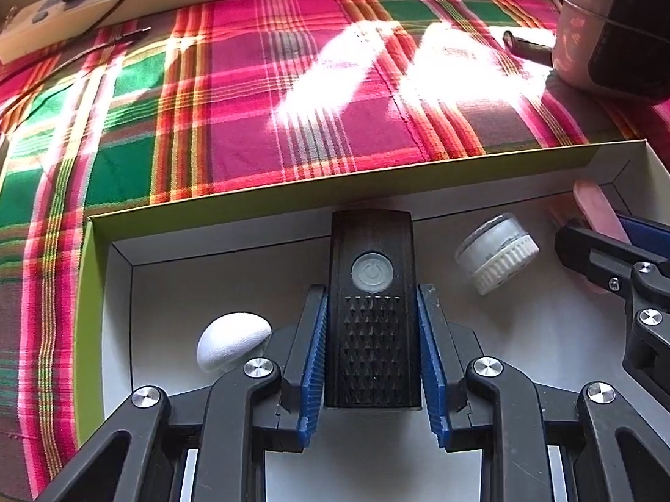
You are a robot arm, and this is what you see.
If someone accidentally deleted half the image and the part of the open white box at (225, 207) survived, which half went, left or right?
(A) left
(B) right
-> B
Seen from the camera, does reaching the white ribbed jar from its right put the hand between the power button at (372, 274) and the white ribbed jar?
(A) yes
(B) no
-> B
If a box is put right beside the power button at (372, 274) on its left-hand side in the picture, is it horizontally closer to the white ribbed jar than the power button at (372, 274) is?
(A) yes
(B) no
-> B
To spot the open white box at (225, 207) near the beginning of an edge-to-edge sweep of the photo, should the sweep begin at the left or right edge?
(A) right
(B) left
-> B
